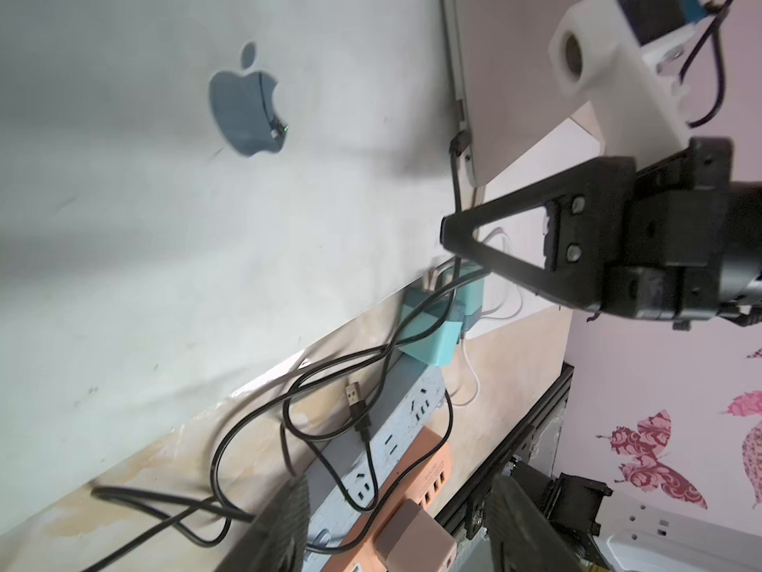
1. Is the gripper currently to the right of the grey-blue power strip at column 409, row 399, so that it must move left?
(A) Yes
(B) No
(B)
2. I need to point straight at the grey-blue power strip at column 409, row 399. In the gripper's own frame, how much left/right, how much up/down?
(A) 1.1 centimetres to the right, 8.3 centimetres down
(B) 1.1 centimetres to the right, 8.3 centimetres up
(A)
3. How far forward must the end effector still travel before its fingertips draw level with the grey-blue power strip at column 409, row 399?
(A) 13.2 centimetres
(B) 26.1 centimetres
(A)
